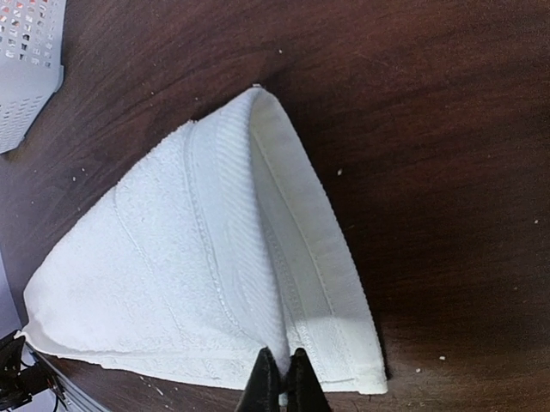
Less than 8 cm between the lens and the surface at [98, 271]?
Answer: No
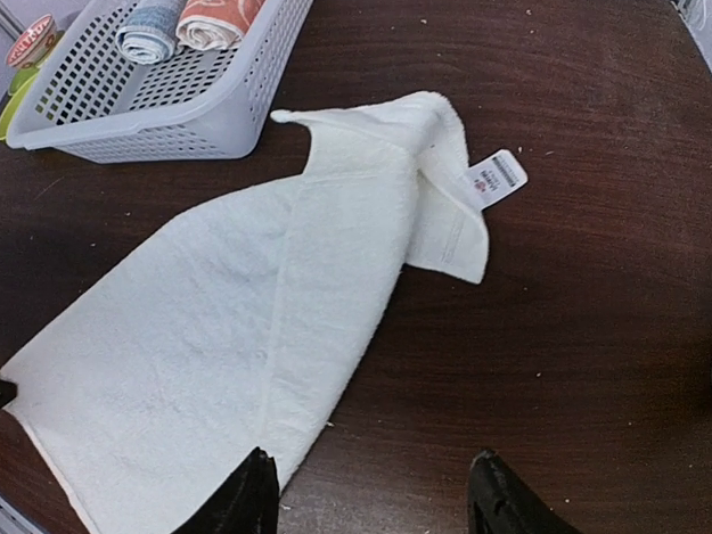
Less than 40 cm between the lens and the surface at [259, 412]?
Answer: Yes
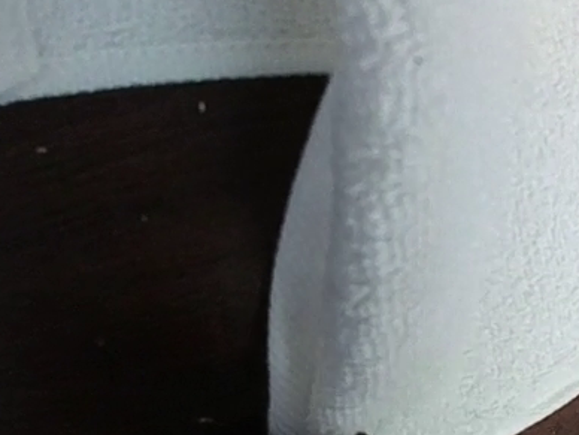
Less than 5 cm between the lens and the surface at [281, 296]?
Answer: No
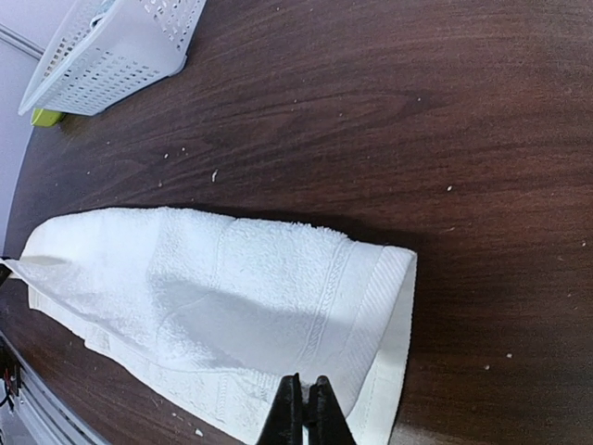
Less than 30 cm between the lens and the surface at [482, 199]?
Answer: Yes
